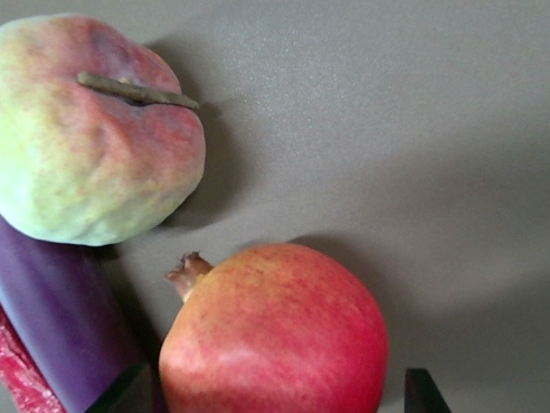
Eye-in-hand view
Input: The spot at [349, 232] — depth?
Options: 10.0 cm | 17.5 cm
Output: 17.5 cm
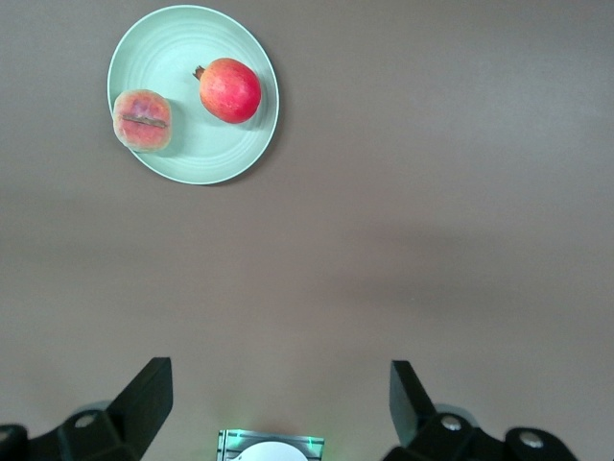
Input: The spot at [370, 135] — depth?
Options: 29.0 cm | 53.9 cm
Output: 53.9 cm
